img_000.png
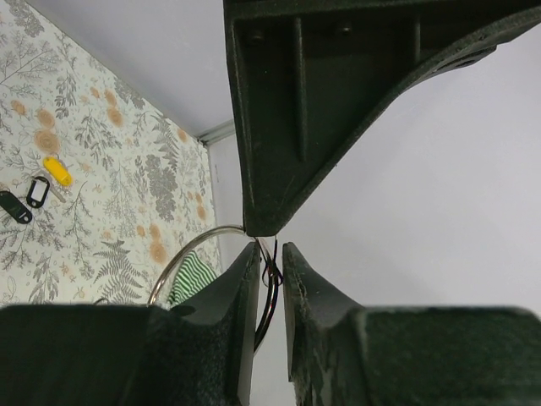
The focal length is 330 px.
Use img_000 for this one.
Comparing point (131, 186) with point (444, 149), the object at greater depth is point (444, 149).
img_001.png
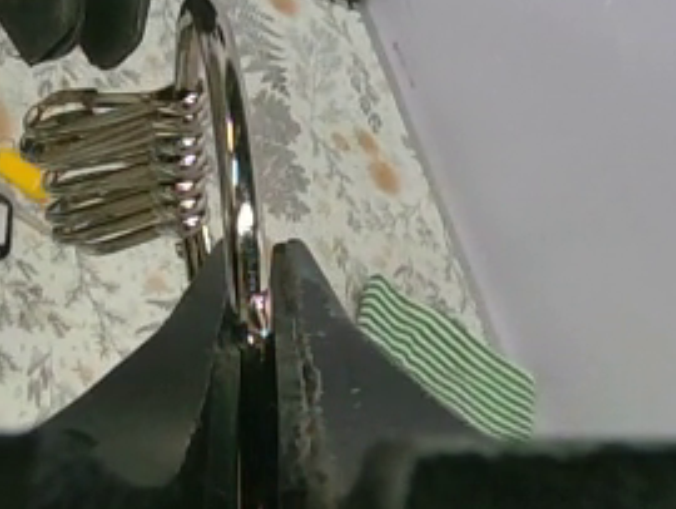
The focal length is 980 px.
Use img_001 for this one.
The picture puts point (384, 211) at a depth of 36.2 inches.
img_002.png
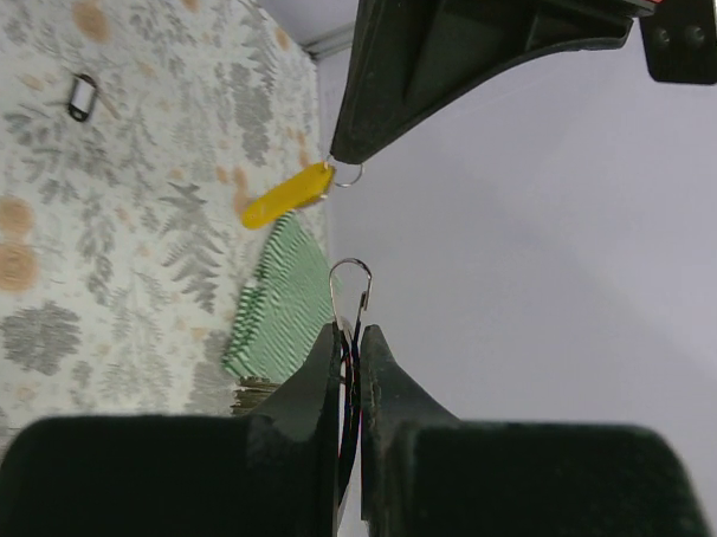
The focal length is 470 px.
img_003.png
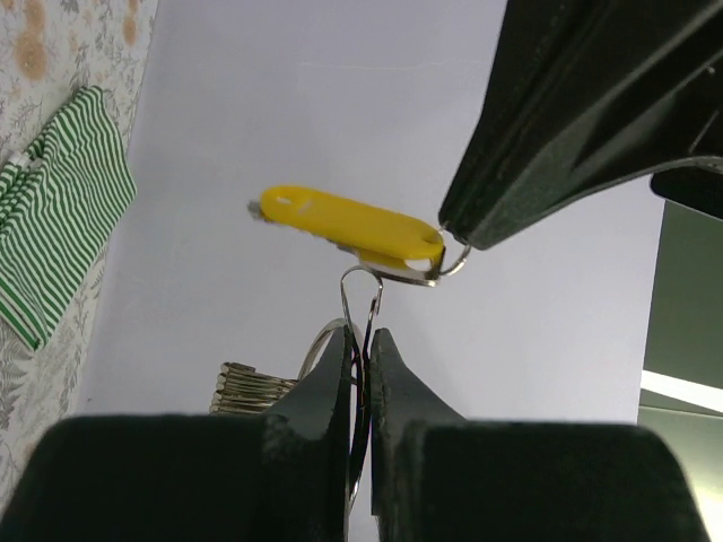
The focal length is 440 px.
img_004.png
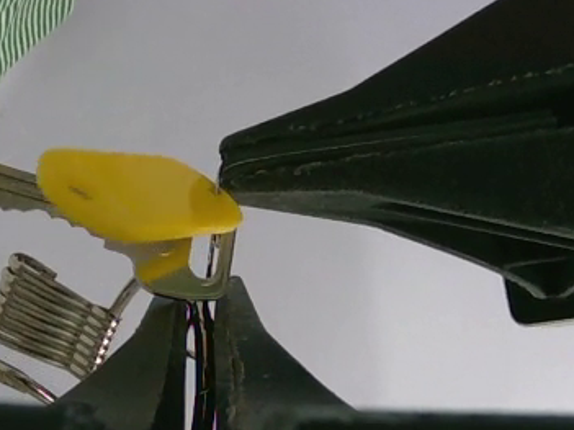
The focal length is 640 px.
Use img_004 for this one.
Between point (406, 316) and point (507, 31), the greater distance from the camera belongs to point (406, 316).
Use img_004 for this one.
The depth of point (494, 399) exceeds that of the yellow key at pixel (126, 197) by 25.4 inches.
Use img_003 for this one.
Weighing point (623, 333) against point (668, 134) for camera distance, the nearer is point (668, 134).
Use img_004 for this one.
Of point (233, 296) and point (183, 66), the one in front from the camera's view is point (233, 296).
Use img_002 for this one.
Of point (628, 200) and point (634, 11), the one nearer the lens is point (634, 11).
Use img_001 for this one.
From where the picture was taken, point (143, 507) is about 1.7 inches away.
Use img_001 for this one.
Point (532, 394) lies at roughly 35.0 inches from the camera.
